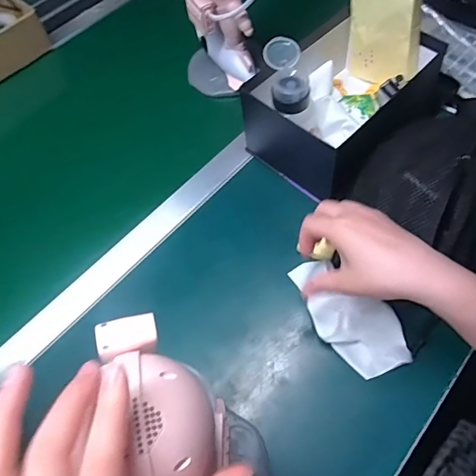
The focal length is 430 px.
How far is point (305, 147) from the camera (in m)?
0.51
